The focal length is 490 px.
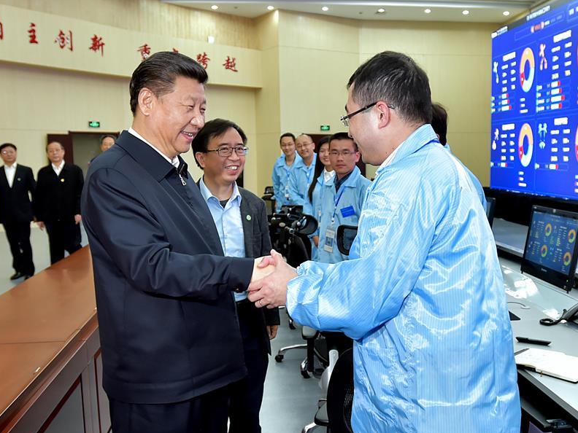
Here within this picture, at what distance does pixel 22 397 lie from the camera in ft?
4.79

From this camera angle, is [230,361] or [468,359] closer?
[468,359]

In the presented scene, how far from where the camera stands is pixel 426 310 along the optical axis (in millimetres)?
1085

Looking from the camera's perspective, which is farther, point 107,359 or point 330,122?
point 330,122

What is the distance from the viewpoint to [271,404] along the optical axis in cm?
302

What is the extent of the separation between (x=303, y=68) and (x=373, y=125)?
10.3m

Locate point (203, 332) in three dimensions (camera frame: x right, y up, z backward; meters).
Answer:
(-0.23, -0.31, -1.35)

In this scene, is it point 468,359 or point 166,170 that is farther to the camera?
point 166,170

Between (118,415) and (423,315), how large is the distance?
2.82ft

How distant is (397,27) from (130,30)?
241 inches

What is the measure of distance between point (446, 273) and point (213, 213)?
123 centimetres

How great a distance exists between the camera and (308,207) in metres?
5.50

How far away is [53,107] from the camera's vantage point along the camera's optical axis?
918 centimetres

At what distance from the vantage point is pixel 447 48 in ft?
38.6

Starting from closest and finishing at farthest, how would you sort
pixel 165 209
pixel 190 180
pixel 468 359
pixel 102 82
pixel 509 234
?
1. pixel 468 359
2. pixel 165 209
3. pixel 190 180
4. pixel 509 234
5. pixel 102 82

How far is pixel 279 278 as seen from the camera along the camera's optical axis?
139 cm

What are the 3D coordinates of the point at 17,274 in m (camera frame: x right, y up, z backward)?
(-3.20, -0.68, -5.88)

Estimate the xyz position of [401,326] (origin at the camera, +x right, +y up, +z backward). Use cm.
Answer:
(25, -25, -110)

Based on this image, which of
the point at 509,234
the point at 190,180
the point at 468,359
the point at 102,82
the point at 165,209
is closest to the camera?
the point at 468,359

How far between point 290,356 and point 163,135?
9.05ft

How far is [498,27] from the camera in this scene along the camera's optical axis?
11.9 meters

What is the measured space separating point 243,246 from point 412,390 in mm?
1170

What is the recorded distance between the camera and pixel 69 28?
28.7 ft
